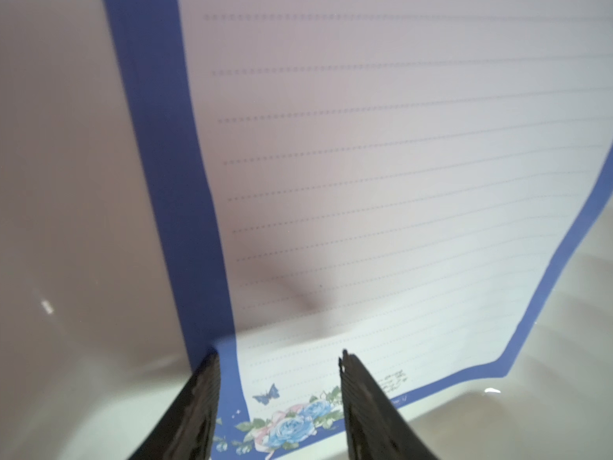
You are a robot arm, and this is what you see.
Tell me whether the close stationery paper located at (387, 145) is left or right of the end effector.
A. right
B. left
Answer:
A.
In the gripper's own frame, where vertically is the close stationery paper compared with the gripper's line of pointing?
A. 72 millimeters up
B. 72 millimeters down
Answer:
A.
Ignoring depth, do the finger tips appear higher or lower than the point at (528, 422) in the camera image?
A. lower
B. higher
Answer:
B.
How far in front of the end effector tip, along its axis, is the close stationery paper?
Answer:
14 millimeters
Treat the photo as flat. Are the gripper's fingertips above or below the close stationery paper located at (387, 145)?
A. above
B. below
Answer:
B.
